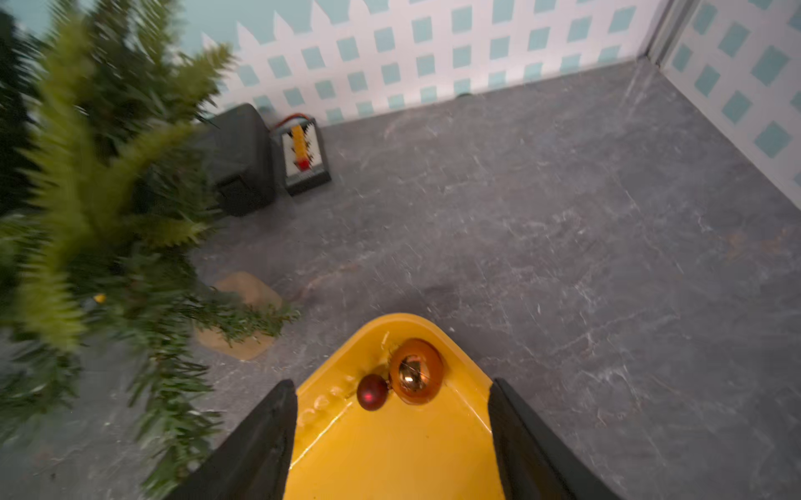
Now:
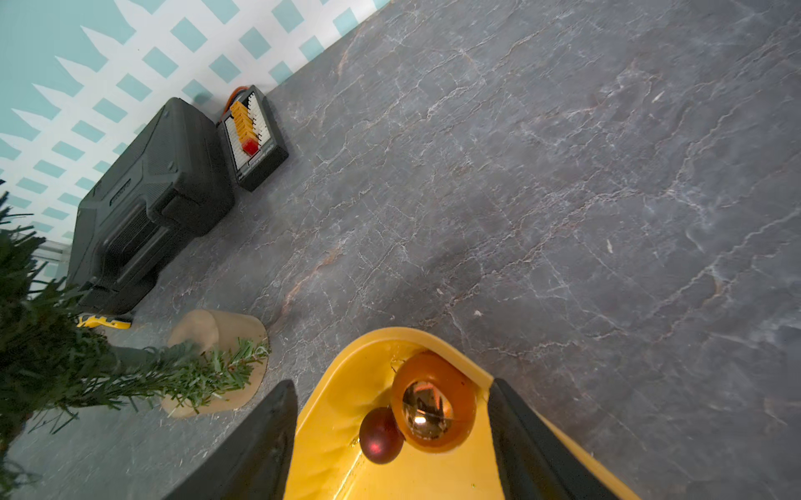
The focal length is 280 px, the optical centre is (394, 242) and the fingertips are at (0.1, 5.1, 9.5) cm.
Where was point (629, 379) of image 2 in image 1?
[533, 387]
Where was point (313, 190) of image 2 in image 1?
[346, 213]
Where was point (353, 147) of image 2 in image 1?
[385, 193]
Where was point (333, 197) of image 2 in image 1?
[362, 223]
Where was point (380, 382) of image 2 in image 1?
[378, 357]
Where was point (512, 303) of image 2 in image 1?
[475, 328]
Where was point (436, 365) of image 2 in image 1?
[425, 348]
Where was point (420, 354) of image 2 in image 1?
[415, 340]
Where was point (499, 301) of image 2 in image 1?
[467, 325]
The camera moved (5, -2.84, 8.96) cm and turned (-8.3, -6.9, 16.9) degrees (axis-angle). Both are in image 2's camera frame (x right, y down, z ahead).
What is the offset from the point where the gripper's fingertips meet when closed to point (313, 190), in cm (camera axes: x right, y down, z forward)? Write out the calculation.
Same point in image 1: (346, 213)
Lens distortion: small
Without the rotation = (346, 213) rotated by (8.3, 6.9, -16.9) degrees = (367, 183)
Disparity in x = 367 − 313 = 54 px
Pixels from centre = 367 − 394 = -27 px
Depth = (focal length × move right − pixels from centre × move ahead) ÷ disparity = (280 × 5 − (-27) × 8.96) ÷ 54 = (1400 − (-241.92)) ÷ 54 = 1641.92 ÷ 54 = 30.4 cm
Right of the camera ≈ -8.7 cm
Down from the camera ≈ -5.3 cm
Offset = (right, down, depth) − fingertips = (-8.7, -5.3, 30.4) − (0.1, 5.1, 9.5) = (-8.8, -10.4, 20.9) cm
Is that point where the fingertips would close? no
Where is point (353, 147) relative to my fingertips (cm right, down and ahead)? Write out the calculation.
Same point in image 1: (385, 193)
Lens distortion: small
Without the rotation = (385, 193) rotated by (8.3, 6.9, -16.9) degrees = (398, 150)
Disparity in x = 398 − 353 = 45 px
Pixels from centre = 398 − 394 = 4 px
Depth = (focal length × move right − pixels from centre × move ahead) ÷ disparity = (280 × 5 − 4 × 8.96) ÷ 45 = (1400 − 35.84) ÷ 45 = 1364.16 ÷ 45 = 30.3 cm
Right of the camera ≈ -4.4 cm
Down from the camera ≈ -9.5 cm
Offset = (right, down, depth) − fingertips = (-4.4, -9.5, 30.3) − (0.1, 5.1, 9.5) = (-4.5, -14.6, 20.8) cm
Is that point where the fingertips would close? no
